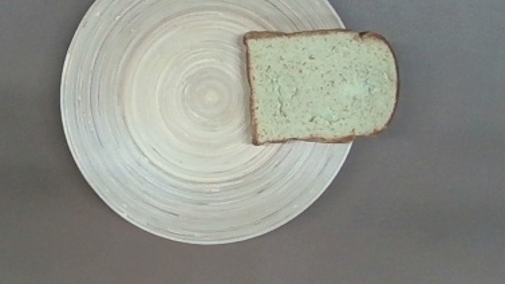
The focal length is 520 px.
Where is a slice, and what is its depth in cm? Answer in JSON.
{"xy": [324, 86], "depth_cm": 50.5}
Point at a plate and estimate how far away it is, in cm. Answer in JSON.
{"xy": [154, 86], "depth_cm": 55.2}
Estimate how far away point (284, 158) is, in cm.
54.8
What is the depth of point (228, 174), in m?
0.561
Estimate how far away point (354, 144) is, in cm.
56.9
